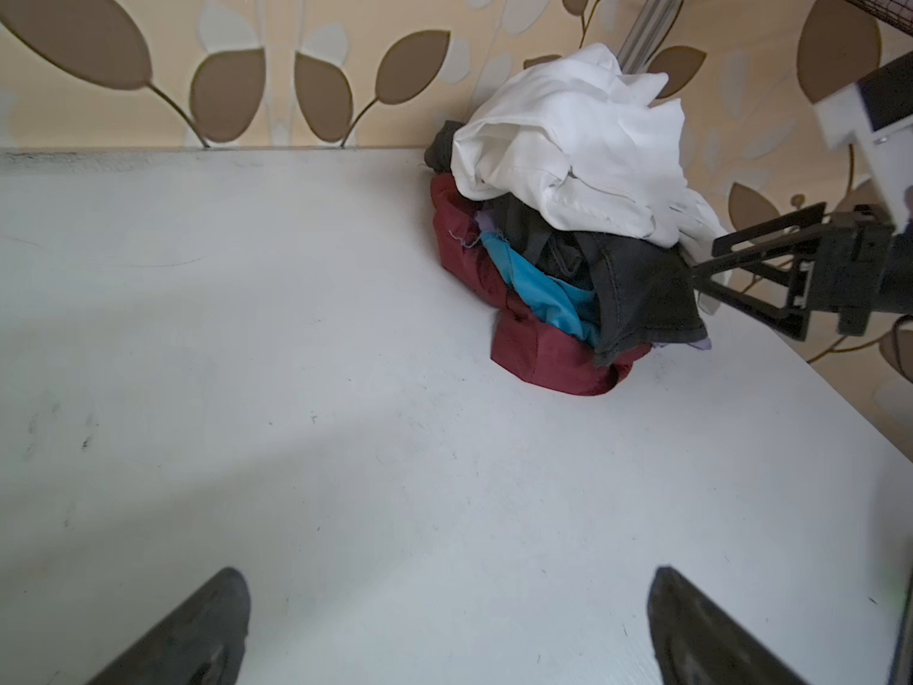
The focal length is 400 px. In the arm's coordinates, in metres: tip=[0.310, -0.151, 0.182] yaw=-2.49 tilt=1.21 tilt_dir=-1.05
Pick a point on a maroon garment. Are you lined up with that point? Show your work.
Maroon garment: pixel (538, 352)
Where the gripper would land if lowered straight down: (348, 677)
Gap right in the picture ≈ 0.133 m
Gap up in the picture ≈ 0.222 m
Picture right, in the arm's axes = (cos(yaw), sin(yaw)) = (cos(-2.49), sin(-2.49)) = (-0.795, -0.606)
Picture up, in the arm's axes = (-sin(yaw), cos(yaw)) = (0.606, -0.795)
Move = gap right × picture right + gap up × picture up = 0.133 × (-0.795, -0.606) + 0.222 × (0.606, -0.795) = (0.029, -0.257) m
Goal = tip + move = (0.310, -0.151) + (0.029, -0.257) = (0.339, -0.408) m
Length of the move = √(0.029² + (-0.257)²) = 0.259 m
Lined up (within 0.02 m)? 0.259 ≥ 0.02, so no
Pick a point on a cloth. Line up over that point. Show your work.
Cloth: pixel (562, 305)
Where the gripper would land if lowered straight down: (348, 677)
Gap right in the picture ≈ 0.152 m
Gap up in the picture ≈ 0.262 m
Picture right, in the arm's axes = (cos(yaw), sin(yaw)) = (cos(-2.49), sin(-2.49)) = (-0.795, -0.606)
Picture up, in the arm's axes = (-sin(yaw), cos(yaw)) = (0.606, -0.795)
Move = gap right × picture right + gap up × picture up = 0.152 × (-0.795, -0.606) + 0.262 × (0.606, -0.795) = (0.038, -0.300) m
Goal = tip + move = (0.310, -0.151) + (0.038, -0.300) = (0.348, -0.451) m
Length of the move = √(0.038² + (-0.300)²) = 0.302 m
Already lined up (within 0.02 m)? 0.302 ≥ 0.02, so no
